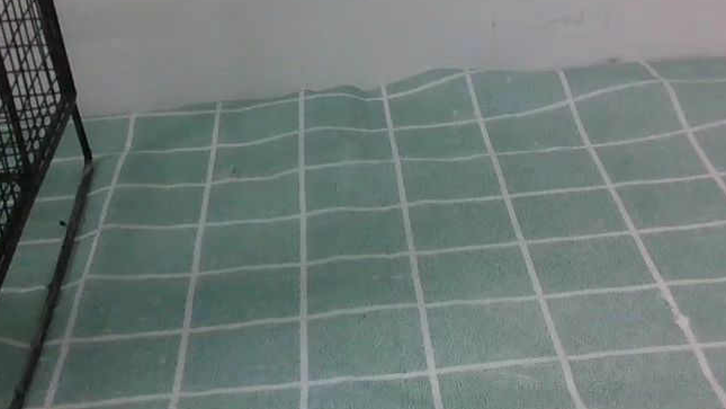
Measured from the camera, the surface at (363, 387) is 37.8 cm away.
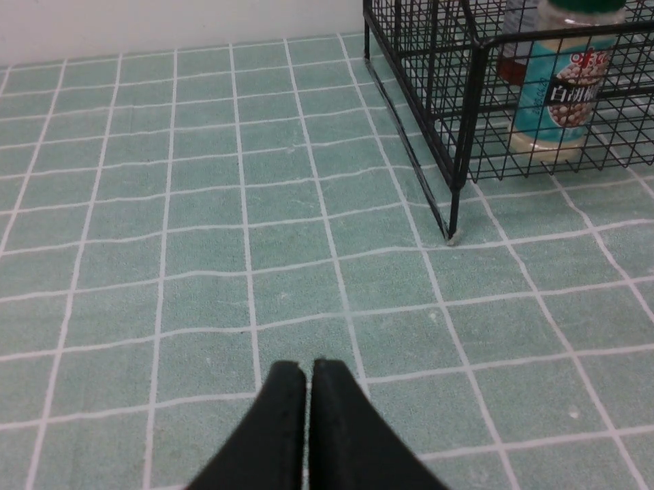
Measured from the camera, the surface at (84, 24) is 53.7 cm away.
